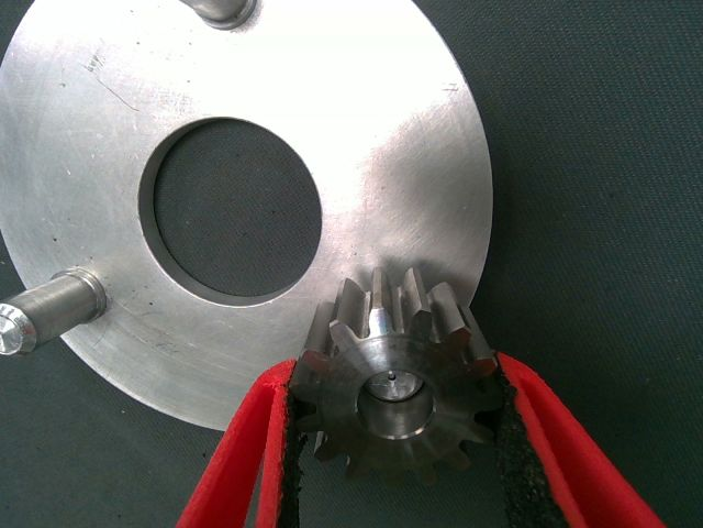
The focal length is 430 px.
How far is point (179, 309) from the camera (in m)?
0.119
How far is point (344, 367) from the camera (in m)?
0.080
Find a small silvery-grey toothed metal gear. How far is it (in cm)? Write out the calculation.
Pixel: (393, 378)
Edges: (293, 375), (493, 375)
Size in the image = 493 - 293 = 200 px
Physical size: about 3.9 cm
Depth = focal length * physical size / size in the image = 430 * 3.9 / 200 = 8.4 cm
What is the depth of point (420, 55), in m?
0.097
